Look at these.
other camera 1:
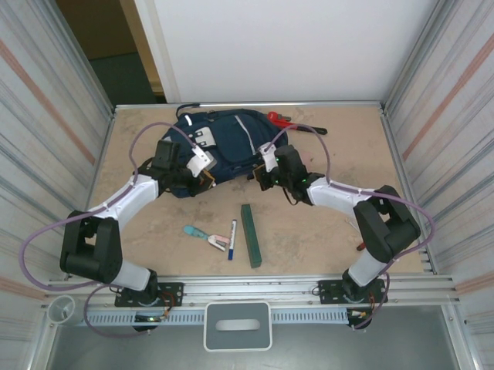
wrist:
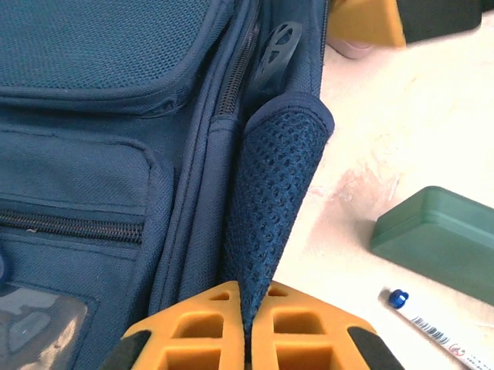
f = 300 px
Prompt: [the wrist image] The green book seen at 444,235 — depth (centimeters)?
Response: 17.0

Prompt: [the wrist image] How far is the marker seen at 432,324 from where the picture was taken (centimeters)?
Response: 20.4

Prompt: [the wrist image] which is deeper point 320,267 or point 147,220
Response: point 320,267

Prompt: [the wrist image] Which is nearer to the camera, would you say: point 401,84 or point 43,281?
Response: point 43,281

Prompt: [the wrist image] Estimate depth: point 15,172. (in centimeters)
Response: 14.4

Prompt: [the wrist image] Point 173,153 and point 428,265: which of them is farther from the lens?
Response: point 428,265

